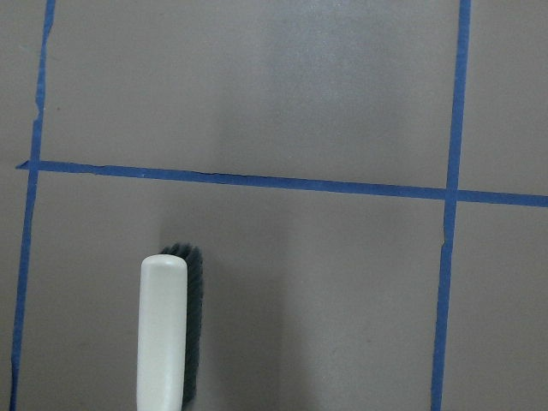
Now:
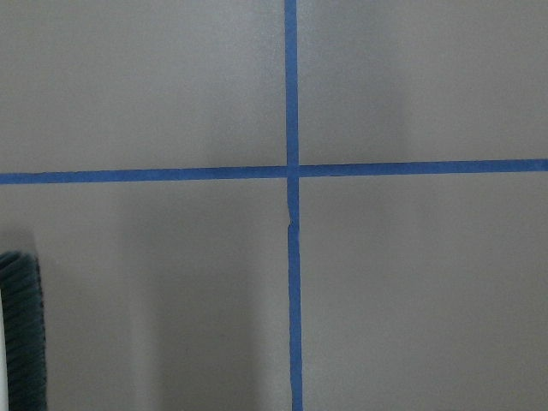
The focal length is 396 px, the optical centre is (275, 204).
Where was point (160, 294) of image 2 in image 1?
[314, 295]
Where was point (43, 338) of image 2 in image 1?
[200, 325]
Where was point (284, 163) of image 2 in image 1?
[444, 187]
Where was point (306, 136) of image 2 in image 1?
[468, 163]
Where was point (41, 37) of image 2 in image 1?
[224, 48]
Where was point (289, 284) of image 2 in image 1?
[438, 299]
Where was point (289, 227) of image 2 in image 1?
[443, 246]
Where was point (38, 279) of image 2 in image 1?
[202, 270]
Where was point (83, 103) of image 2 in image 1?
[258, 113]
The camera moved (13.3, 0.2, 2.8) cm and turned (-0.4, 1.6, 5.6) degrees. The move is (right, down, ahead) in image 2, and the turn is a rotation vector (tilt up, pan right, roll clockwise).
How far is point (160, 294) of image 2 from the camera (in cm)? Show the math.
In image 1: (314, 295)
Lens distortion: small
With the camera's turn undone = (314, 295) rotated by (0.4, -1.6, -5.6) degrees = (311, 288)
Parallax in x = 311 - 160 = 151 px
Pixels from centre = 311 - 275 = 36 px
Depth = (focal length * move right - pixels from centre * move ahead) / parallax = (396 * 13.3 - 36 * 2.8) / 151 = (5266.8 - 100.8) / 151 = 5166 / 151 = 34.2 cm
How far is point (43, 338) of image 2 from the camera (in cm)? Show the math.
In image 1: (200, 325)
Lens distortion: small
With the camera's turn undone = (200, 325) rotated by (0.4, -1.6, -5.6) degrees = (201, 330)
Parallax in x = 201 - 43 = 158 px
Pixels from centre = 201 - 275 = -74 px
Depth = (focal length * move right - pixels from centre * move ahead) / parallax = (396 * 13.3 - (-74) * 2.8) / 158 = (5266.8 - (-207.2)) / 158 = 5474 / 158 = 34.6 cm
